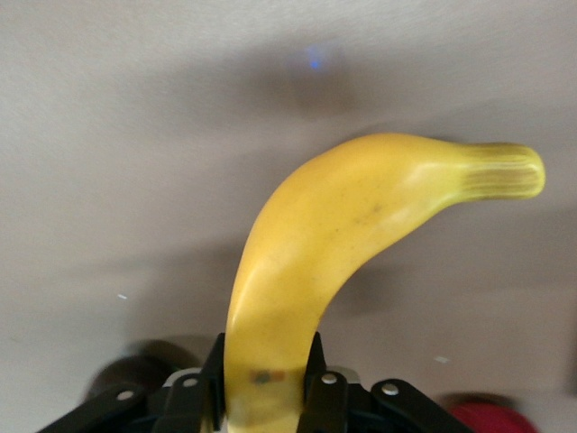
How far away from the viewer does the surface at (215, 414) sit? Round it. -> 12 cm.
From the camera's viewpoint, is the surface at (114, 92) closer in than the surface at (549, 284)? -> Yes.
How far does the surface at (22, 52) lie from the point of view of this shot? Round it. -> 15 cm.
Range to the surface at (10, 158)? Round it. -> 17 cm.
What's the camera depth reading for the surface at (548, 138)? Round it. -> 15 cm.
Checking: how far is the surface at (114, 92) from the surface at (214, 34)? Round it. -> 5 cm.
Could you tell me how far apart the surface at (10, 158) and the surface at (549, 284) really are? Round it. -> 28 cm.
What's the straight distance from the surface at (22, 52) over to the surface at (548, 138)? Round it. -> 22 cm.
